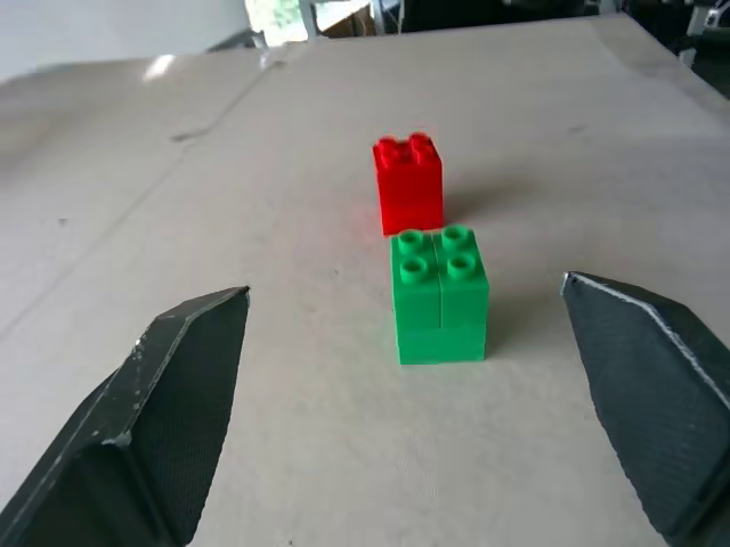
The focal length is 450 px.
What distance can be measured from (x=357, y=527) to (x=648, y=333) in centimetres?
9.7

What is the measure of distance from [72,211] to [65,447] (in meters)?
0.312

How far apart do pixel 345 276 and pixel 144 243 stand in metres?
0.134

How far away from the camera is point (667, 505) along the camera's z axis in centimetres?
6.8

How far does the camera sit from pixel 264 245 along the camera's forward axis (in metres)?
0.246

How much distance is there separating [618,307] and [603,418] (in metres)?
0.023

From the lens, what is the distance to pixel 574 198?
24.0cm

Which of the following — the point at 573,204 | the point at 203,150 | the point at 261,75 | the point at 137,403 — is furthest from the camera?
the point at 261,75

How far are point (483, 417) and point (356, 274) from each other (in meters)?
0.093

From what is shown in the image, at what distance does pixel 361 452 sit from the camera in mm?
146

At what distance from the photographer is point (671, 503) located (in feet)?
0.222

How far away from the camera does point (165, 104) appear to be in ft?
1.545

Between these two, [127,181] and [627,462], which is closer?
[627,462]

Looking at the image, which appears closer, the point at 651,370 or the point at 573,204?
the point at 651,370

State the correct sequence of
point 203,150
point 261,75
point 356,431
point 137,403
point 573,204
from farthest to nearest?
1. point 261,75
2. point 203,150
3. point 573,204
4. point 356,431
5. point 137,403

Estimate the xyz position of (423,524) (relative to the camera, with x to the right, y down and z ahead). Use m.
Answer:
(0.017, 0.071, 0.127)

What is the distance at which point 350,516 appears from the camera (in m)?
0.131

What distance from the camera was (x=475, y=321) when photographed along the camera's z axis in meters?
0.157

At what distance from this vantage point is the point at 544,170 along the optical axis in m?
0.266

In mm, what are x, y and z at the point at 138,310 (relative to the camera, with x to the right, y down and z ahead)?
(-111, 17, 219)

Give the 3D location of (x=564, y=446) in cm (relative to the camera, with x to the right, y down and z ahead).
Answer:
(6.1, 5.3, 13.8)

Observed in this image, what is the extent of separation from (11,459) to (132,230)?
152mm

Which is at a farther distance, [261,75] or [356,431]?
[261,75]
